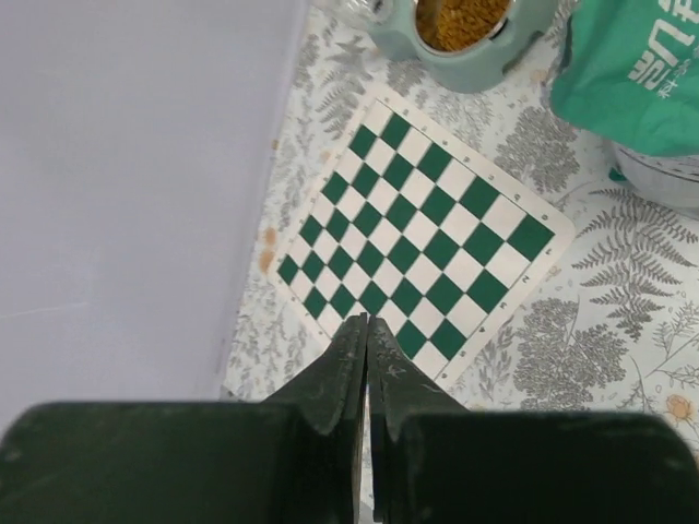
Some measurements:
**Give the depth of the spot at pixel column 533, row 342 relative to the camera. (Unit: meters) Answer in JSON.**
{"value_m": 0.473}

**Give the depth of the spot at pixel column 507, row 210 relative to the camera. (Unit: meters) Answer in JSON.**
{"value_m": 0.494}

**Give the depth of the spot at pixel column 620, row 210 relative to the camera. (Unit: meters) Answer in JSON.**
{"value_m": 0.422}

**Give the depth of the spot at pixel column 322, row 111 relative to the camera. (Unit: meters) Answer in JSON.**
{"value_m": 0.679}

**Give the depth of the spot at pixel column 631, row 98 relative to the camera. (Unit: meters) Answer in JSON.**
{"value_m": 0.184}

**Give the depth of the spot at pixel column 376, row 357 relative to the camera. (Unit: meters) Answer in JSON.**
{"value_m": 0.106}

